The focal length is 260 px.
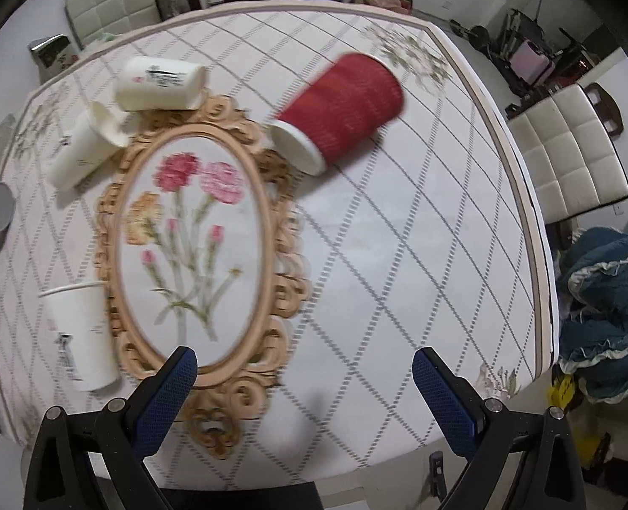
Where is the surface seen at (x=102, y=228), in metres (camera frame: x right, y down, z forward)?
(-0.215, -0.032, 0.200)

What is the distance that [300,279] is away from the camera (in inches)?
8.61

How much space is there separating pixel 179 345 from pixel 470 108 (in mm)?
481

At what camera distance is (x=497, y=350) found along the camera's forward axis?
0.771 ft

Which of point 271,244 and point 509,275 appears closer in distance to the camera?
point 271,244

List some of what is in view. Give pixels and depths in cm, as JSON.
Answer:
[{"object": "oval flower motif", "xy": [191, 250], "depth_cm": 21.0}, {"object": "red ribbed cup", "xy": [342, 113], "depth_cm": 18.2}]

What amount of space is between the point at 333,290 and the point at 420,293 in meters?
0.086

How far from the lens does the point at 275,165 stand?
23.4cm

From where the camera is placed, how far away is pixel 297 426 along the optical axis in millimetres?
195

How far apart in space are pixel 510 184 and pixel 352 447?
0.383 metres

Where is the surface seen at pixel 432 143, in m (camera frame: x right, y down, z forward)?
(0.142, -0.134, 0.268)

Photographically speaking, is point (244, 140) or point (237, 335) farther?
point (244, 140)

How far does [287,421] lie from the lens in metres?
0.195

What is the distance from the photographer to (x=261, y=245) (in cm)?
22.0

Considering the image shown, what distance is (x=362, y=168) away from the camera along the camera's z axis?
247 mm

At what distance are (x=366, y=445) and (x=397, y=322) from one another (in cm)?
12.6

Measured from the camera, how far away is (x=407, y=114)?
271 mm

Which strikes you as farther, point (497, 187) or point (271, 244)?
point (497, 187)
